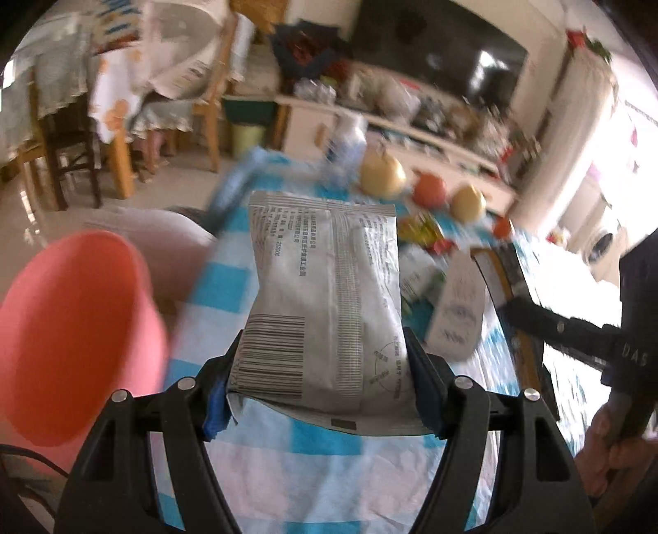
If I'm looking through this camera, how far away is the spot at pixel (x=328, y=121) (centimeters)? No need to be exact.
Around 119 cm
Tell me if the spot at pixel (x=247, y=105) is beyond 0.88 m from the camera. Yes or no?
Yes
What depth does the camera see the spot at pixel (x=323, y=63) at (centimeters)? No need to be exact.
Around 103 cm
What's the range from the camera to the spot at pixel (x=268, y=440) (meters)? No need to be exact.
Around 0.14 m
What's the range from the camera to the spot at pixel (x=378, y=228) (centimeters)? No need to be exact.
Around 13 cm
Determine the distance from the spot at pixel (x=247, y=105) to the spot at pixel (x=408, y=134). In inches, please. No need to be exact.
Around 37 in
